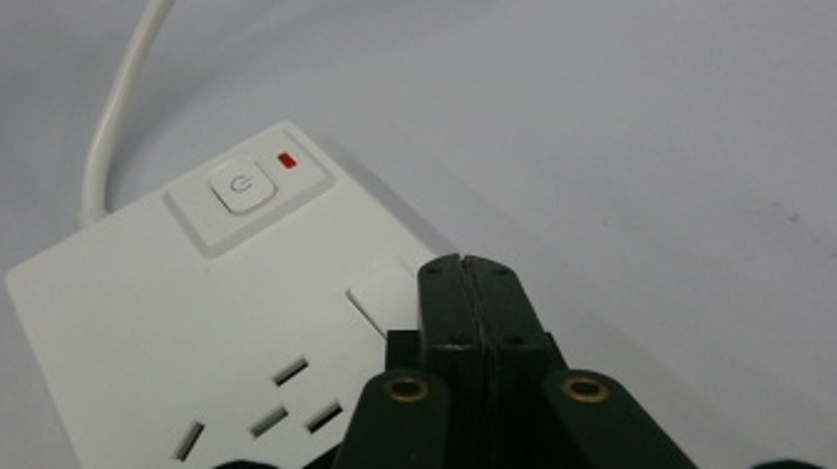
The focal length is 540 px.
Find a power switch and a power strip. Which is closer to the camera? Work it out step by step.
Power switch: at (242, 189), depth ~ 13.7 cm
Power strip: at (160, 343), depth ~ 11.7 cm
Comparison: 11.7 < 13.7
Closer: power strip
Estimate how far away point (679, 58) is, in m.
0.198
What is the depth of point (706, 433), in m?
0.122
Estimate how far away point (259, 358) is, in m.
0.113
